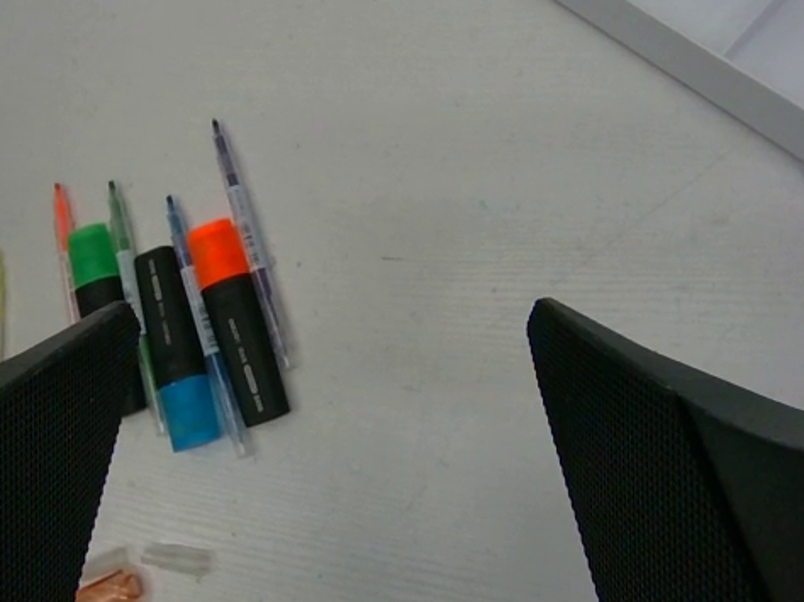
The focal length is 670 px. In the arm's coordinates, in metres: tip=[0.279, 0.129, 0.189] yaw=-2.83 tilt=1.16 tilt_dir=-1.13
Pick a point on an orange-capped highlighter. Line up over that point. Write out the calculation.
Orange-capped highlighter: pixel (221, 267)
Spot straight below the gripper: (443, 355)
Offset right in the picture ≈ -0.108 m
Offset up in the picture ≈ 0.045 m
Picture right, in the arm's axes = (cos(yaw), sin(yaw)) = (cos(-2.83), sin(-2.83)) = (-0.952, -0.307)
Picture up, in the arm's axes = (-sin(yaw), cos(yaw)) = (0.307, -0.952)
Move = offset right × picture right + offset up × picture up = -0.108 × (-0.952, -0.307) + 0.045 × (0.307, -0.952) = (0.117, -0.010) m
New position = tip + move = (0.279, 0.129) + (0.117, -0.010) = (0.396, 0.119) m
Length of the move = √(0.117² + (-0.010)²) = 0.117 m
Lined up already (within 0.02 m)? 0.117 ≥ 0.02, so no
